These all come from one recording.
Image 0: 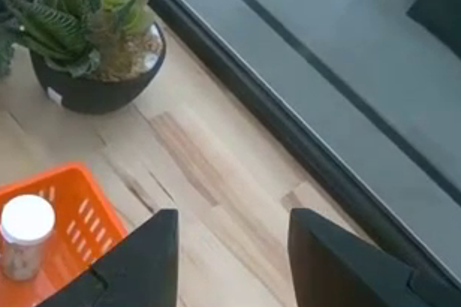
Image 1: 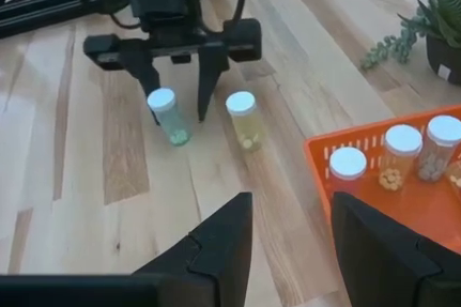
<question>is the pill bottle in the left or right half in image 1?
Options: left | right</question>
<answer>right</answer>
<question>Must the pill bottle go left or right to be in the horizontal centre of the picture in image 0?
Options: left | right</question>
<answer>right</answer>
